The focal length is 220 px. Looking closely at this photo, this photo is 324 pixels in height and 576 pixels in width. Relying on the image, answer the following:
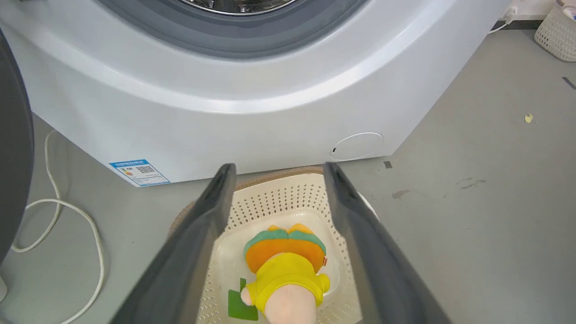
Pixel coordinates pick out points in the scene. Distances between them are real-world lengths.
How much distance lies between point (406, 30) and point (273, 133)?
240 mm

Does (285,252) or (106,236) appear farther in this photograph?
(106,236)

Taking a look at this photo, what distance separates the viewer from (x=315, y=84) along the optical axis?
1.074 feet

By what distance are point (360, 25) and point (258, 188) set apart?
28.2cm

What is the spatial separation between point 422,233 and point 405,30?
40.9cm

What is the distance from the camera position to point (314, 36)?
26.6 centimetres

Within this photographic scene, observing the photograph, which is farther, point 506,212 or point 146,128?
point 506,212

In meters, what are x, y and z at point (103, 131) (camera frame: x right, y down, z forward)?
(-0.273, -0.038, 0.328)

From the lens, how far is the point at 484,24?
0.256 meters

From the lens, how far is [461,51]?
0.947 ft

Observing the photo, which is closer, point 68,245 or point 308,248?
point 308,248

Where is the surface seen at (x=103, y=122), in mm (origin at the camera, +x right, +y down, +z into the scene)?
(-260, -49, 312)

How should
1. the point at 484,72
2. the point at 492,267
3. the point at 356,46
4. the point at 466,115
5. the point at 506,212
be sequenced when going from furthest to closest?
the point at 484,72 > the point at 466,115 > the point at 506,212 > the point at 492,267 > the point at 356,46

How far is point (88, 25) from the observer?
8.71 inches

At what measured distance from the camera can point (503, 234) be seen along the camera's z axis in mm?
462

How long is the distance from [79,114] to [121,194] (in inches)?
11.39

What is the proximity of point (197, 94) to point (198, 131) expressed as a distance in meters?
0.065

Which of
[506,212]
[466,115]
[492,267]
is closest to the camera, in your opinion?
[492,267]

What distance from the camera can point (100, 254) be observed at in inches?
17.63

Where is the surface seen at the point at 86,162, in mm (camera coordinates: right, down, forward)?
(-514, 17, 561)

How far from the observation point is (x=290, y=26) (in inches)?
10.22

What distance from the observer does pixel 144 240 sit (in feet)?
1.537

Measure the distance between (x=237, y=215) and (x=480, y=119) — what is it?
2.410ft
